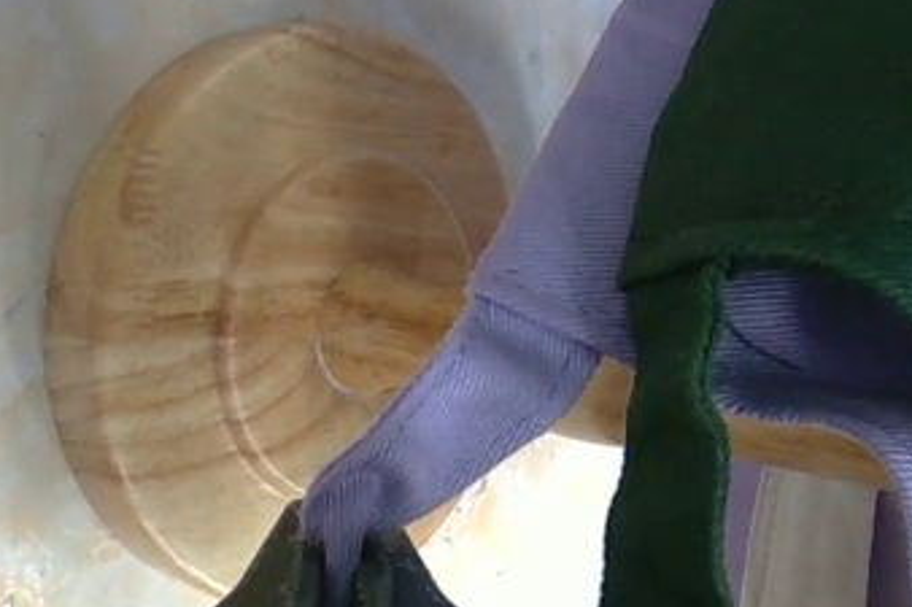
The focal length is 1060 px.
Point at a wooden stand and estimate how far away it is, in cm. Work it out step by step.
Location: (284, 209)
Endpoints: (73, 466), (425, 61)
Span in pixels = sqrt((425 - 73)^2 + (466 - 61)^2) = 537 px
Real span ≈ 14.0 cm
Depth = focal length * real span / span in pixels = 1060 * 14.0 / 537 = 27.6 cm
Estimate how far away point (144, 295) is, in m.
0.23
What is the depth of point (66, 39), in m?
0.23
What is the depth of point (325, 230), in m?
0.26
